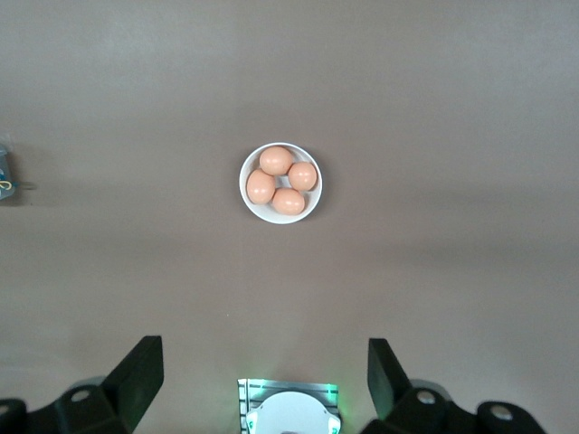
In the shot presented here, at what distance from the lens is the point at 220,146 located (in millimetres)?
541

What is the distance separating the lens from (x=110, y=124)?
1.779 feet

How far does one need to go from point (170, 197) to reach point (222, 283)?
174mm

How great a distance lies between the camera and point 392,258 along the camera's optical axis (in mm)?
580

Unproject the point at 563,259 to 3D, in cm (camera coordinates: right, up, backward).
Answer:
(43.8, -6.7, -55.9)

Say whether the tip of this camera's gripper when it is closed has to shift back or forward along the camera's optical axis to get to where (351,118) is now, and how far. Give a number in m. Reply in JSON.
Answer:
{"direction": "forward", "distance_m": 0.350}

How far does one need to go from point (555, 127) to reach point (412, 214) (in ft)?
0.754

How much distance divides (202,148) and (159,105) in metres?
0.089

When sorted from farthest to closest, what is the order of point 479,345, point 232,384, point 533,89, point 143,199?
point 232,384 > point 479,345 > point 143,199 > point 533,89

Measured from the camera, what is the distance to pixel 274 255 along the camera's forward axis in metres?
0.595

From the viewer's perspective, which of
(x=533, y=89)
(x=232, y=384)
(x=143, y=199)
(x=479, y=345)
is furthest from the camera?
(x=232, y=384)

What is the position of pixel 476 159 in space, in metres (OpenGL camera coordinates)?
(0.275, 0.088, -0.519)

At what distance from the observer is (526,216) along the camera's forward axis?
0.541m

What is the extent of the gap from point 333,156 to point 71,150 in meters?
0.420

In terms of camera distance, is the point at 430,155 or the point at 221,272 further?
the point at 221,272

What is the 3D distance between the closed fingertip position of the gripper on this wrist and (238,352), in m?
0.547

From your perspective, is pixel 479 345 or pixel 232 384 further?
pixel 232 384

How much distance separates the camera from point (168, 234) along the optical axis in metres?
0.596

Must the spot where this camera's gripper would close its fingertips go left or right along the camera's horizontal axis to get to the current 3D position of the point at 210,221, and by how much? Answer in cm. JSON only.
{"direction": "left", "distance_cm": 12.4}

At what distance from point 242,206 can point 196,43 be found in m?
0.248

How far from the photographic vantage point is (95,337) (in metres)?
0.680

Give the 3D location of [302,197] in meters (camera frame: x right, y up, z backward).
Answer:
(0.016, 0.031, -0.520)

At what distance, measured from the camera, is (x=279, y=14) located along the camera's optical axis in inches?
18.73

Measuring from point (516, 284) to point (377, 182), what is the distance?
29.6 cm

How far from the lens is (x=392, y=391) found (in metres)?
0.113

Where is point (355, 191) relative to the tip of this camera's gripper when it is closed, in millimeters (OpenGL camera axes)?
(111, 102, -384)
